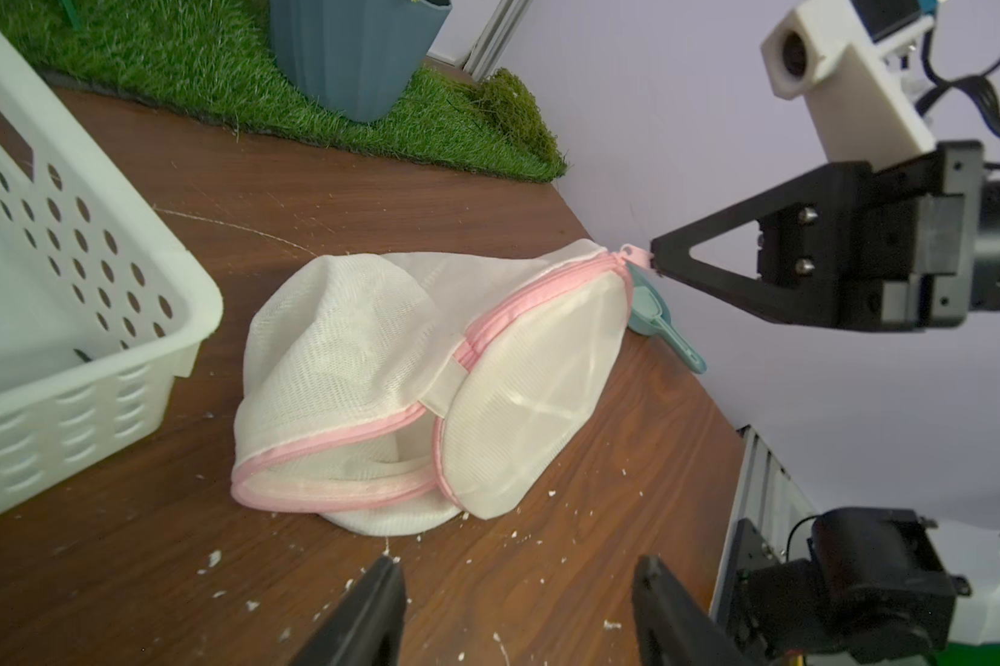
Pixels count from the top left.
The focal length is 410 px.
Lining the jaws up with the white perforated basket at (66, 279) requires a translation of 18.2 cm to the left and 3.3 cm up.
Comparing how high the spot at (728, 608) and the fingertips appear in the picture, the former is lower.
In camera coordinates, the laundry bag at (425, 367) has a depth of 17.3 cm.
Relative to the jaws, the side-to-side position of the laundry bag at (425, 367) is 3.7 cm to the left.
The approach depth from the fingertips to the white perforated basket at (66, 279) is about 9.6 cm.
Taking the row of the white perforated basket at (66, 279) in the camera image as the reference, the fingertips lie below it.
